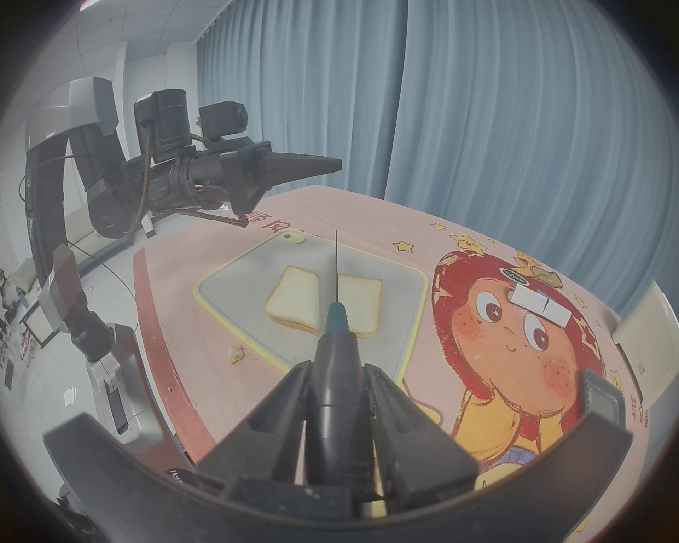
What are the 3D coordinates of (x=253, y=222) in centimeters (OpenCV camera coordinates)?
(-18.3, -10.5, 35.8)

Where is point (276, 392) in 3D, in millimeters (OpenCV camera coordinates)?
(-25, 48, 63)

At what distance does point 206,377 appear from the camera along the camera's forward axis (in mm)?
124

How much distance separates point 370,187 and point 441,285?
0.907 m

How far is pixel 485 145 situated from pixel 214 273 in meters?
1.034

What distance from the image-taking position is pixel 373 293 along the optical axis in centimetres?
20.2

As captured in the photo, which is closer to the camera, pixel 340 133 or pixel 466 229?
pixel 466 229

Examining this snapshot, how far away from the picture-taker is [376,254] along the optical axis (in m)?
0.281

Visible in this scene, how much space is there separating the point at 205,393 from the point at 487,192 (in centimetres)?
108.6

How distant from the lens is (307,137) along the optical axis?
3.647 ft

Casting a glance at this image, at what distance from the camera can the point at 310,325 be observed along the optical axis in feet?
0.539

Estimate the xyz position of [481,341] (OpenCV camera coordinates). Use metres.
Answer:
(0.154, 0.076, 0.163)

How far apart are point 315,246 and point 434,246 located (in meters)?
0.216

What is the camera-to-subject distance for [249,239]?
0.303 m

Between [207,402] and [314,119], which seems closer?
[207,402]

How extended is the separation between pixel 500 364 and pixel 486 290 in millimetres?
122

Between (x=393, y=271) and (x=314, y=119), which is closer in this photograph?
(x=393, y=271)

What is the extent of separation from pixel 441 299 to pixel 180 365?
11.59 inches

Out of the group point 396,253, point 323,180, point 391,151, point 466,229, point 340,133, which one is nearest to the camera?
point 396,253

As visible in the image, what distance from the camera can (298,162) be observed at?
14.8cm

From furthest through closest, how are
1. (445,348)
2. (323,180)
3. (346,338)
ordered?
(323,180), (445,348), (346,338)

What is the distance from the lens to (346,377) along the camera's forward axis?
0.066m

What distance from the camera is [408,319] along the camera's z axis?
18.5 cm
